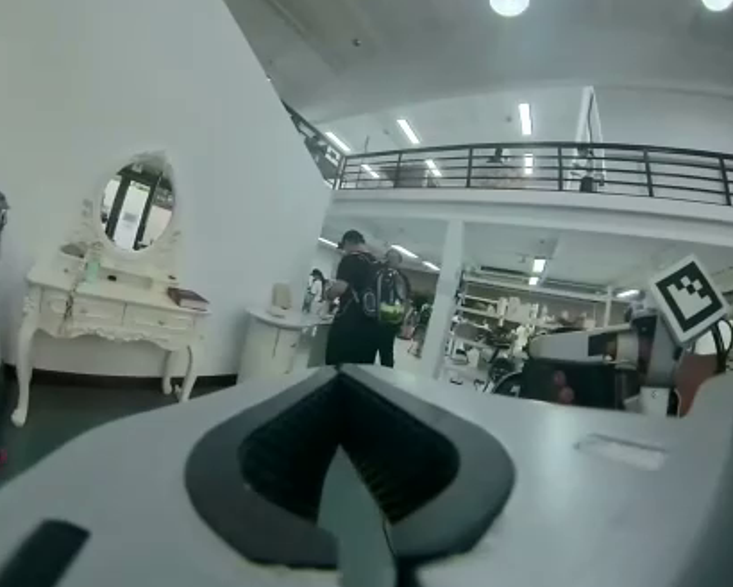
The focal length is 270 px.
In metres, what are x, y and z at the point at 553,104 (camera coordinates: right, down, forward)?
(3.852, -3.470, 4.081)

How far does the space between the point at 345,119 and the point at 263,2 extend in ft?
10.901

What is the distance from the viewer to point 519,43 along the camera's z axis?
118.82 inches

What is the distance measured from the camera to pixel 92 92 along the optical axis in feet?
2.520

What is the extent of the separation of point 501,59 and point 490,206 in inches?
111.20

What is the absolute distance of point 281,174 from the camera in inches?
82.50

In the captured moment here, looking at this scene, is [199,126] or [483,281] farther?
[483,281]

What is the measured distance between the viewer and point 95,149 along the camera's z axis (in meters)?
0.916

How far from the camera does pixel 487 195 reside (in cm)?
334.8

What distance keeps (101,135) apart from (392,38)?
16.460ft

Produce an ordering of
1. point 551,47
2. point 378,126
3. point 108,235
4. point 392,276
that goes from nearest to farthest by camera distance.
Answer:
point 108,235
point 392,276
point 551,47
point 378,126

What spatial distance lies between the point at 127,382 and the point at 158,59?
7.078 ft

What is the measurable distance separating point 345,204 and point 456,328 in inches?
108.65

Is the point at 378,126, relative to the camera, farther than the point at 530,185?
Yes

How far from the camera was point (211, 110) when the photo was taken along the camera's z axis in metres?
1.412

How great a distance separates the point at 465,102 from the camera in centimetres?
474.7

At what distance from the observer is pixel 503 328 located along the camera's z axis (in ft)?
11.866

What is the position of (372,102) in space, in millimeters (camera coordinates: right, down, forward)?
(245, -4124, 5030)

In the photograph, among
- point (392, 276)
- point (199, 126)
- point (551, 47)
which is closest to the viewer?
point (199, 126)

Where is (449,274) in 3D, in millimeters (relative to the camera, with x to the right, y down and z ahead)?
(1143, -237, 3717)

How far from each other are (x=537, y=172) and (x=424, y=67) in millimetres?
2888

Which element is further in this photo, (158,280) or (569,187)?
(569,187)

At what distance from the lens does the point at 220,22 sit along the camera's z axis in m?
1.183
